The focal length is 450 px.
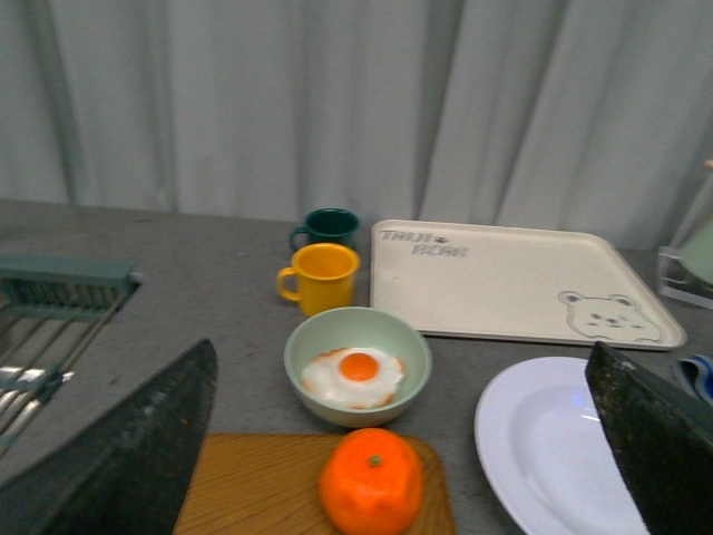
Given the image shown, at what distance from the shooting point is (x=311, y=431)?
40.2 cm

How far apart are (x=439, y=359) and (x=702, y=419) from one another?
0.428 m

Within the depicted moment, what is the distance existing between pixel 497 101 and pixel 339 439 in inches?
19.65

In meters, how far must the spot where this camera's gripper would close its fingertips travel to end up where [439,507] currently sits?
0.292

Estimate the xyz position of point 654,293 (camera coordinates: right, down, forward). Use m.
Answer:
(0.424, 0.028, 0.625)

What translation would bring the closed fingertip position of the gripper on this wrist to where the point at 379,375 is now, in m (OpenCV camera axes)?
(0.013, 0.080, 0.331)

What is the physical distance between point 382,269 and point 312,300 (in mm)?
151

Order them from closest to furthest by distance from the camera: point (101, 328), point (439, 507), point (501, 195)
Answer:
point (439, 507)
point (101, 328)
point (501, 195)

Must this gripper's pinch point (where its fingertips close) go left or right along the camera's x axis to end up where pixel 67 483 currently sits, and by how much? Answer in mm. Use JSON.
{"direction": "left", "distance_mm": 49}

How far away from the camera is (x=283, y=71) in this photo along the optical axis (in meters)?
0.618

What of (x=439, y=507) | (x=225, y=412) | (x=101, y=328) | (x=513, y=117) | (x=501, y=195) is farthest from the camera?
(x=501, y=195)

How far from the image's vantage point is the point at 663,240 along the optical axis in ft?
2.354

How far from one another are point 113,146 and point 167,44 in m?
0.187

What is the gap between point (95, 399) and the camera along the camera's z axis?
42.5 cm

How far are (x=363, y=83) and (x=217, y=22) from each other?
0.688 ft

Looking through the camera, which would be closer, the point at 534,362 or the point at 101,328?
the point at 534,362

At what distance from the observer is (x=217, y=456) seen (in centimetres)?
36.4

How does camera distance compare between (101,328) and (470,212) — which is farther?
(470,212)

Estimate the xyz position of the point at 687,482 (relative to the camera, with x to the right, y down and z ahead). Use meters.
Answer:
(0.054, 0.034, 0.072)

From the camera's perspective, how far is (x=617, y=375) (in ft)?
0.286

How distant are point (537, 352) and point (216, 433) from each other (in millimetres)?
356

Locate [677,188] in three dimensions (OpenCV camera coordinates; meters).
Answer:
(0.489, -0.129, 0.669)

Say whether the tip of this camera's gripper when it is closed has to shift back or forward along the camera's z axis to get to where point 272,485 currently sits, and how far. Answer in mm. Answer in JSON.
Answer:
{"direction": "forward", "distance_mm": 243}

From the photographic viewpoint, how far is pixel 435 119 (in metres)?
0.650

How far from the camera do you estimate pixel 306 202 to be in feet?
2.432

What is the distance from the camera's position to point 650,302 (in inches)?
23.46

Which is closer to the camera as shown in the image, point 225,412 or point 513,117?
point 225,412
